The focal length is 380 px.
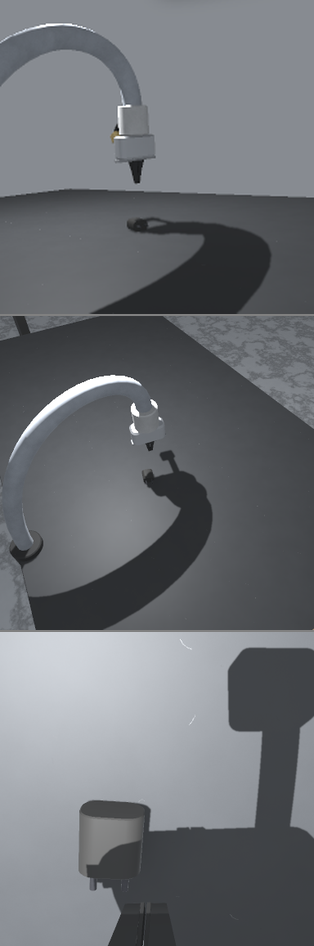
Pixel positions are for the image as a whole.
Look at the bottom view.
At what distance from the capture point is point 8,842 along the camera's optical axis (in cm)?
23.6

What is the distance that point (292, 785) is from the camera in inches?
9.04

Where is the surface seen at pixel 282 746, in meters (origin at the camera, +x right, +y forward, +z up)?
(0.074, 0.221, 0.025)

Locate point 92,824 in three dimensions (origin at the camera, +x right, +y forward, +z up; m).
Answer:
(-0.035, 0.206, -0.019)

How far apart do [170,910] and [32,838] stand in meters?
0.102

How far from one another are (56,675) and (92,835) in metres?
0.087

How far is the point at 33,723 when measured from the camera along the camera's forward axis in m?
0.212

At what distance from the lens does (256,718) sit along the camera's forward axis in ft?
0.706

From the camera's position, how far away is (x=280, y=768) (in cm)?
22.6

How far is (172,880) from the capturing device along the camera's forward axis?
24.9 cm

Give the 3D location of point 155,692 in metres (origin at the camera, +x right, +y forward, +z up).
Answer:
(-0.001, 0.209, 0.053)

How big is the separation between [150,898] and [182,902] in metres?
0.021

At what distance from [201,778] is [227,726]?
0.034 meters

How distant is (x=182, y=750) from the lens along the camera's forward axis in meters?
0.220

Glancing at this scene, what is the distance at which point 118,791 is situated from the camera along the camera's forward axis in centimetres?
22.7

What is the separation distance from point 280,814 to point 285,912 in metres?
0.076

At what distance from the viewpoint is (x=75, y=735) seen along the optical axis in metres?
0.215

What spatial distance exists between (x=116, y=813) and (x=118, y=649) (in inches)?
3.44
